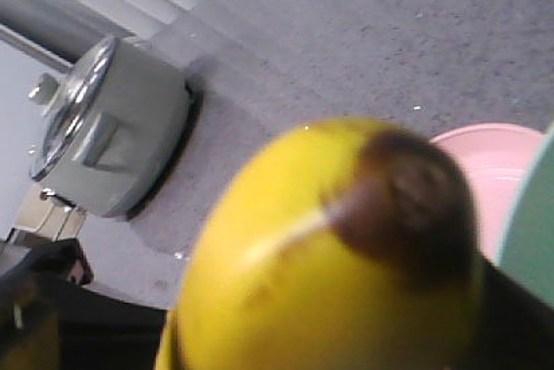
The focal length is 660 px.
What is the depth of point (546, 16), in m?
0.418
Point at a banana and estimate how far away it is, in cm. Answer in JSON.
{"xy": [327, 299], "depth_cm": 7.5}
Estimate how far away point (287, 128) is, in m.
0.656
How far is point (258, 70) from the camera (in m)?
0.804
